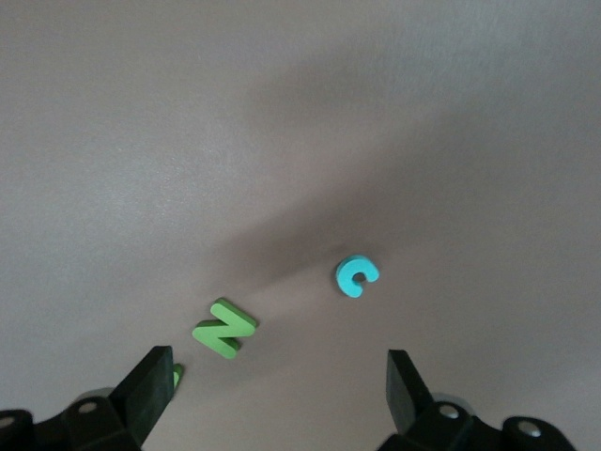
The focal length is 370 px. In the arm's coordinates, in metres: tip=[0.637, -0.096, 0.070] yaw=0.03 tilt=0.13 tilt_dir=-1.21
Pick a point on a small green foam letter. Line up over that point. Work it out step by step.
Small green foam letter: at (216, 334)
Spot straight below the gripper: (282, 302)
Gap right in the image ≈ -0.043 m
Gap up in the image ≈ -0.017 m
Image right, in the arm's axes = (cos(yaw), sin(yaw)) = (cos(0.03), sin(0.03)) = (1.000, 0.030)
Image up, in the arm's axes = (-sin(yaw), cos(yaw)) = (-0.030, 1.000)
Move = gap right · image right + gap up · image up = -0.043 · (1.000, 0.030) + (-0.017) · (-0.030, 1.000) = (-0.042, -0.018) m
Goal = tip + move = (0.637, -0.096) + (-0.042, -0.018) = (0.595, -0.114) m
Distance to move = √((-0.042)² + (-0.018)²) = 0.046 m
Lined up before moving (within 0.02 m)? 0.046 ≥ 0.02, so no
